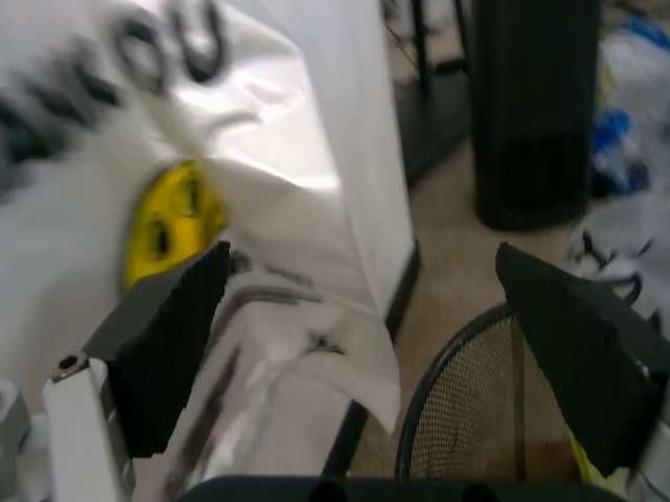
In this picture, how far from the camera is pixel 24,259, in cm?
16.1 cm
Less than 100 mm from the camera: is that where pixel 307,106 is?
no
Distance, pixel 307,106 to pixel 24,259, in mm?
149 mm
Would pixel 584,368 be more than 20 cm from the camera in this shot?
no
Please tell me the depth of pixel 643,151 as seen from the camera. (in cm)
66.9 cm
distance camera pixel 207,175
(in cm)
19.2 cm
